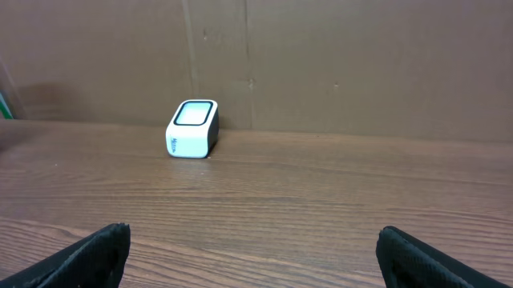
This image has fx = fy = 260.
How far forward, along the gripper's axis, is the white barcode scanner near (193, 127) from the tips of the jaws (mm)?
409mm.

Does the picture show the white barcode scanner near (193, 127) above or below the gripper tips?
Above.

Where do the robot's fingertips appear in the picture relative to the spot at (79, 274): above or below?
Above.

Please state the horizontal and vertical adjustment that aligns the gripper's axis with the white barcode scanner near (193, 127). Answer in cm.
12.3cm to the left, then 11.5cm down.

